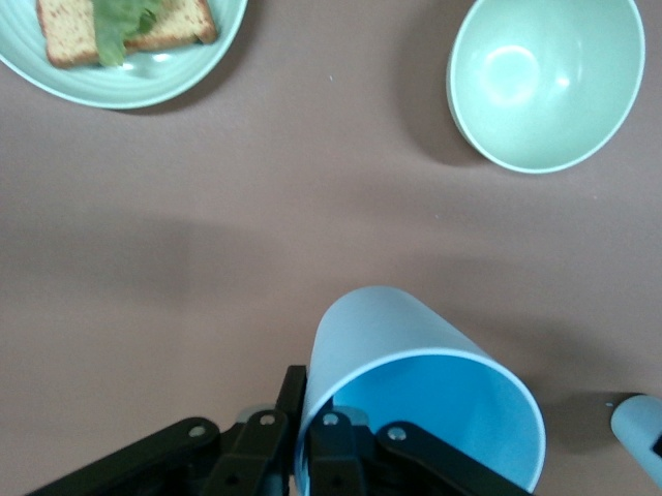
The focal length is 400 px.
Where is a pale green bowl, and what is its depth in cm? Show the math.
Location: (543, 76)
Opposite edges: (447, 86), (638, 86)
Size in pixels = 638 - 447 = 191 px
True size ≈ 13.5 cm
Distance from the camera = focal length * true size / size in pixels = 400 * 13.5 / 191 = 28.3 cm
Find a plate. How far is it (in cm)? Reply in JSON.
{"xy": [150, 78], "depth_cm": 29.7}
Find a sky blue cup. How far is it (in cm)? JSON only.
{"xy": [403, 367], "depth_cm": 21.1}
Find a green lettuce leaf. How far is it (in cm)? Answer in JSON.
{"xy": [120, 20], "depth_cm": 25.8}
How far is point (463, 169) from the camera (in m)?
0.34
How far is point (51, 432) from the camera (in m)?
0.38
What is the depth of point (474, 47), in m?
0.29
